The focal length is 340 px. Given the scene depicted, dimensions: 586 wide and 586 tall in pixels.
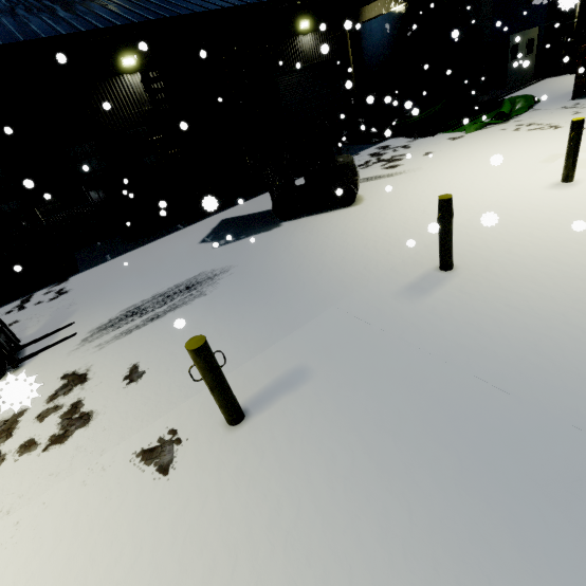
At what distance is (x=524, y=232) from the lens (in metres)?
5.69

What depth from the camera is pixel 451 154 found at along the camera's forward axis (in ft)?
37.0

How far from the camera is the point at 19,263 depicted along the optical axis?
12.2m

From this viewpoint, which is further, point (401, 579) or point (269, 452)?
point (269, 452)

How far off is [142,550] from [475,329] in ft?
13.5

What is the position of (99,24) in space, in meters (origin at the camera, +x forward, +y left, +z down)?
(9.57, 5.26, -7.30)

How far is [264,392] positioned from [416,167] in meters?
9.77

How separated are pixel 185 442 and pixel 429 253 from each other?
4.79m

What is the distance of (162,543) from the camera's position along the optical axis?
2876 mm

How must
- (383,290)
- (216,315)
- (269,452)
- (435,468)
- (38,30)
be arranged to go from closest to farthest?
(435,468) < (269,452) < (383,290) < (216,315) < (38,30)

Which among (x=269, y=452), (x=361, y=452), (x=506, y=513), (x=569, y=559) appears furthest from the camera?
(x=269, y=452)

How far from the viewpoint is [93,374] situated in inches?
221

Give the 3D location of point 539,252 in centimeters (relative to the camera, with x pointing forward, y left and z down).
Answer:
(507, -374, -61)

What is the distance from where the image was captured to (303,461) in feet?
10.4

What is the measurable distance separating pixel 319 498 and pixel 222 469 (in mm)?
1047

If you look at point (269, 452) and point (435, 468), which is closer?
point (435, 468)

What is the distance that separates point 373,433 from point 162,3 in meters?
14.2

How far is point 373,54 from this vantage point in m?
20.3

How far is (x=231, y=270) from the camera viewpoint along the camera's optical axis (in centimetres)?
782

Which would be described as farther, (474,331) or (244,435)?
(474,331)

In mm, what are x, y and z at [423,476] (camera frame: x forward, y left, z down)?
(2769, -1097, 1540)

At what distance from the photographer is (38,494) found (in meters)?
3.82

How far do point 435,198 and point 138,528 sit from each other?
854 centimetres
